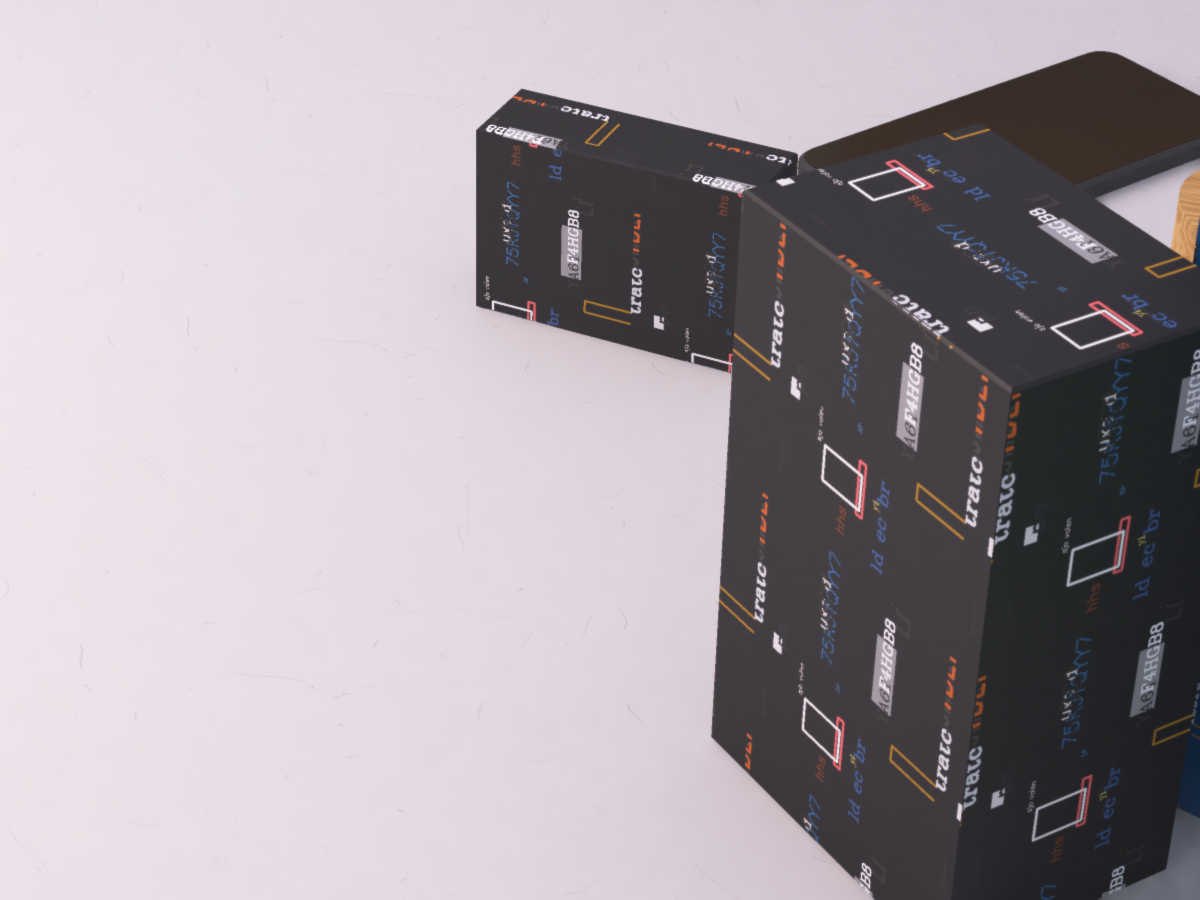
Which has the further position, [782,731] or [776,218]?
[782,731]

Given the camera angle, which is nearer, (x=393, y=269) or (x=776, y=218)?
(x=776, y=218)

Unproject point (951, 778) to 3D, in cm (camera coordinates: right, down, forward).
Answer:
(7.7, 7.2, 65.7)

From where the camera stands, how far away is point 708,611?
0.80 meters

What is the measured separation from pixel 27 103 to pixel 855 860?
0.47 m

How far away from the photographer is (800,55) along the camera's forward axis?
107.7cm

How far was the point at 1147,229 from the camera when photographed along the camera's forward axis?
97.6 centimetres

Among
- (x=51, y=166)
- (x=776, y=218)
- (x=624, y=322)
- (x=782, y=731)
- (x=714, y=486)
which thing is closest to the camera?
(x=776, y=218)

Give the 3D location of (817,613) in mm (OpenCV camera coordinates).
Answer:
(50, 38, 687)

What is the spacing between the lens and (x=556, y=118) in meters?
0.90

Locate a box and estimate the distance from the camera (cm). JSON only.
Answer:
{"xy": [615, 224], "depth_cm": 88.5}

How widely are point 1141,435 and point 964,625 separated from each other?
5.5 centimetres

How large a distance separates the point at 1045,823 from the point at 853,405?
10.9 centimetres

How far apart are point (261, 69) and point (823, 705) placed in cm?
44.5

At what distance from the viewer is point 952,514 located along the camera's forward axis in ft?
2.06

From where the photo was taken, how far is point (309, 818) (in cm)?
72.2

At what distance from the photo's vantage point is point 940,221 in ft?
2.14

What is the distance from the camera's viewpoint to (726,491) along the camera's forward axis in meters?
0.71
